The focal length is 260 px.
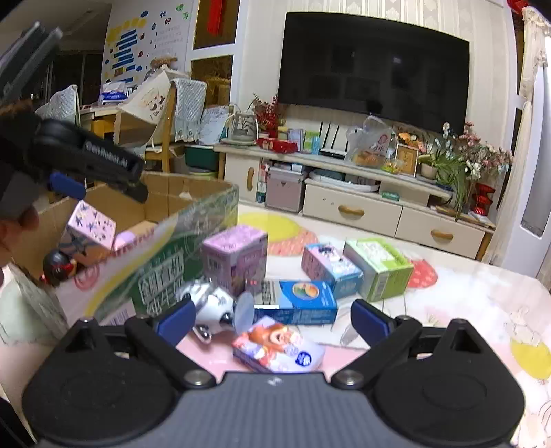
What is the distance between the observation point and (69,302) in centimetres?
13.3

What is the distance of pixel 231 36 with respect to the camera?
4.514 feet

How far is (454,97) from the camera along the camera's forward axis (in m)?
1.040

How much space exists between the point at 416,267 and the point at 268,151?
3.820ft

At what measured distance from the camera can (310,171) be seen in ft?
4.617

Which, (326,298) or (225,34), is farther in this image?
(225,34)

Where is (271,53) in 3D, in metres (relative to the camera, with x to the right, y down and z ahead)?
(-0.018, -1.249, 1.365)

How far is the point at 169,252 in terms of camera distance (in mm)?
239

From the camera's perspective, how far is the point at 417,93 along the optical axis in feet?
3.718

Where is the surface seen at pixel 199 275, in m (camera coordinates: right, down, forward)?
(-0.092, 0.042, 0.300)

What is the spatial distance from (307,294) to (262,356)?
9.7 centimetres

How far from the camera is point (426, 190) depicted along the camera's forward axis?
3.720 ft

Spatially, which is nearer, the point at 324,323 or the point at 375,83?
the point at 324,323

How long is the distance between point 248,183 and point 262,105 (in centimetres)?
55.6

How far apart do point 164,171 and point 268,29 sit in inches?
47.72

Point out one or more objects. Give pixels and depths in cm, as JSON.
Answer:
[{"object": "table", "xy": [482, 310], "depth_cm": 28.6}, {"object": "green carton", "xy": [379, 269], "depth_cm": 28.7}, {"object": "pink-and-blue carton", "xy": [331, 269], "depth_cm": 30.2}, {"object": "blue carton", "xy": [300, 303], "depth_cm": 25.9}, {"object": "upright purple carton", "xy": [238, 255], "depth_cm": 26.5}, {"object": "monkey-print pack", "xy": [279, 345], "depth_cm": 20.8}]

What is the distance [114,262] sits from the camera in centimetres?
17.0

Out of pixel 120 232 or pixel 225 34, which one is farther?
pixel 225 34
